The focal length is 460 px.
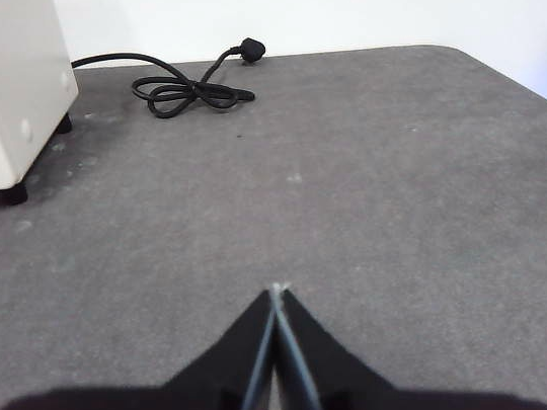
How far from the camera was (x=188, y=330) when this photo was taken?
26.9cm

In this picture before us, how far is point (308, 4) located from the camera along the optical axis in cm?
71.3

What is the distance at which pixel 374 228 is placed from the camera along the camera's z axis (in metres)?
0.351

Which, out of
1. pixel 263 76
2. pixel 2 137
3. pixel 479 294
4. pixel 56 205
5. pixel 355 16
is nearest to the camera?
pixel 479 294

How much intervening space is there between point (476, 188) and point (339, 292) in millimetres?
180

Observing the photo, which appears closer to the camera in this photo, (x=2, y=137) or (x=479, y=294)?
(x=479, y=294)

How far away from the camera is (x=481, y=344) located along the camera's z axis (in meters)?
0.258

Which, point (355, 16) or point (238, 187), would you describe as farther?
point (355, 16)

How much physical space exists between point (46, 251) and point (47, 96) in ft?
0.562

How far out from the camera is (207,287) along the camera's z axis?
0.982 ft

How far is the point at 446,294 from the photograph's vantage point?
0.954 feet

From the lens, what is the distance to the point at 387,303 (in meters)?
0.285

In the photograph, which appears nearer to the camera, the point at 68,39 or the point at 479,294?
the point at 479,294

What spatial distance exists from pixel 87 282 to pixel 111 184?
5.10 inches

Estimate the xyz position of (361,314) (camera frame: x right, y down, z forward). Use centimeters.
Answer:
(5.4, 6.7, 27.8)

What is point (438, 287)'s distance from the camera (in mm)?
296

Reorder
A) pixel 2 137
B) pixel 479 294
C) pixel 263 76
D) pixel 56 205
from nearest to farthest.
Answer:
1. pixel 479 294
2. pixel 2 137
3. pixel 56 205
4. pixel 263 76

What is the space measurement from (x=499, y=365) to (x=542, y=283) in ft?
0.267

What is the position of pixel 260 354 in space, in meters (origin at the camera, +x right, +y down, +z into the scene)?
(-0.003, 0.030, 0.091)

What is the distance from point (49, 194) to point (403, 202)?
0.993 feet

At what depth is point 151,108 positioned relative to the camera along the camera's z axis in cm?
53.8

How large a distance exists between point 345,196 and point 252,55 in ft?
1.263

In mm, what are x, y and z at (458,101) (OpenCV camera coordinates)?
(226, -127, 561)
